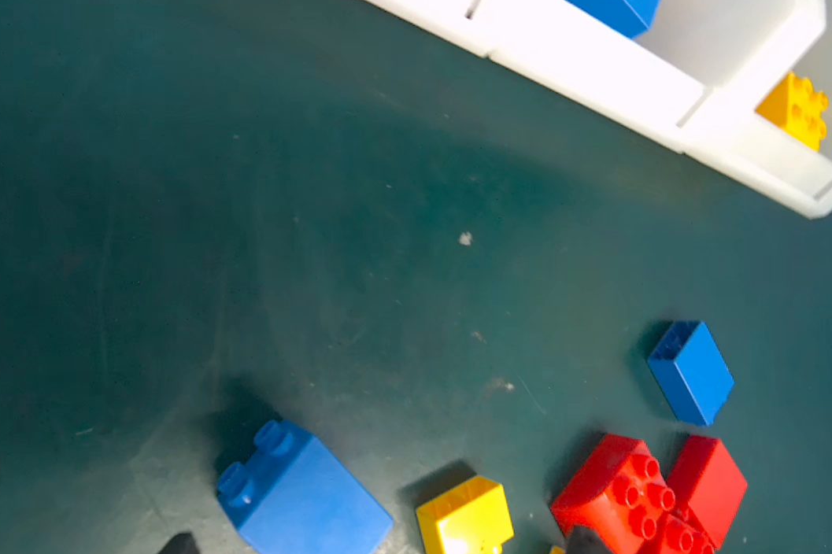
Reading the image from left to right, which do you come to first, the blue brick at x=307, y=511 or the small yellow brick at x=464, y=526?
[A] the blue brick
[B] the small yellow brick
[A]
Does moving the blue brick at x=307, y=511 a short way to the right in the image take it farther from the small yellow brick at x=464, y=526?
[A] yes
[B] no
[B]
